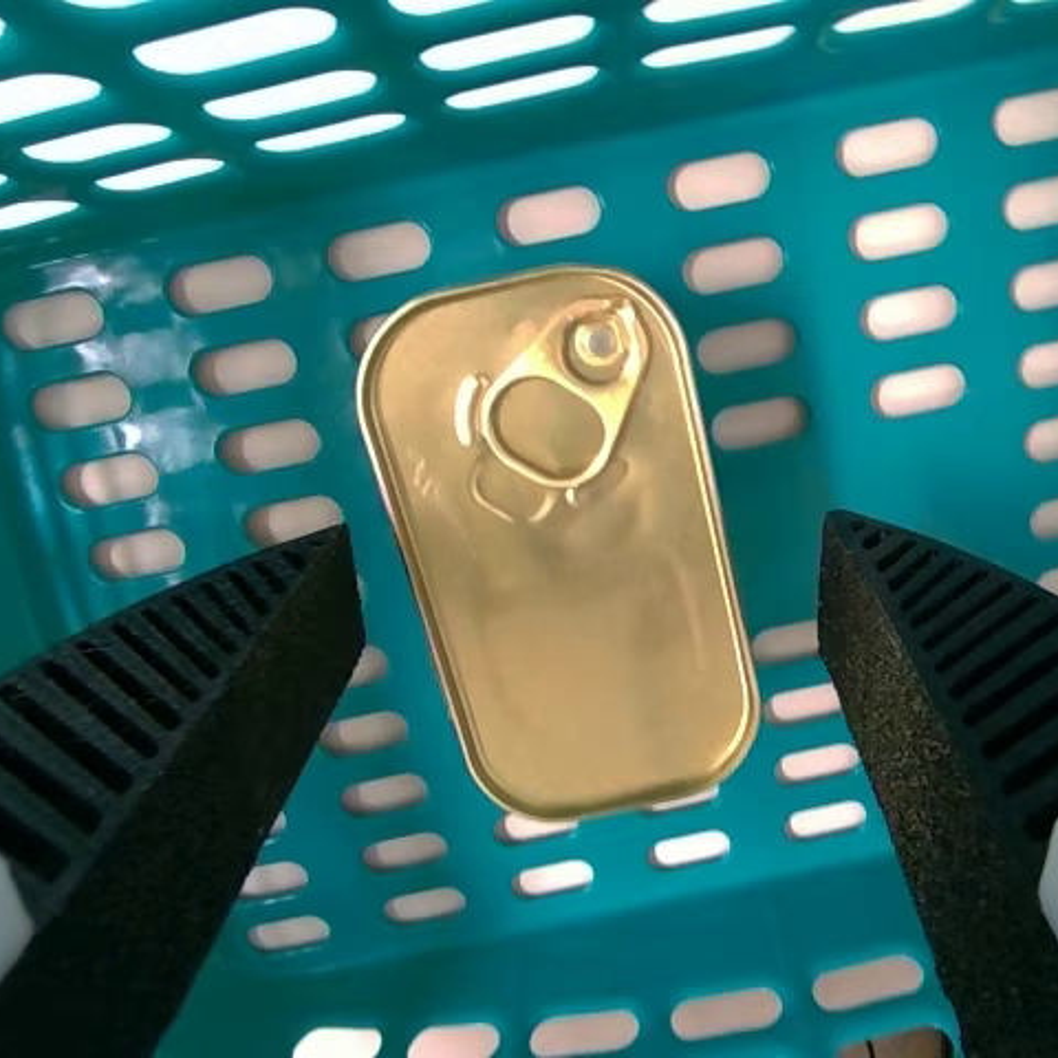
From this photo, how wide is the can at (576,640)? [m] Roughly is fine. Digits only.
0.06
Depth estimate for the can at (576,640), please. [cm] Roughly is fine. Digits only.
16
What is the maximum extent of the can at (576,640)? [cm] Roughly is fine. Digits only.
10
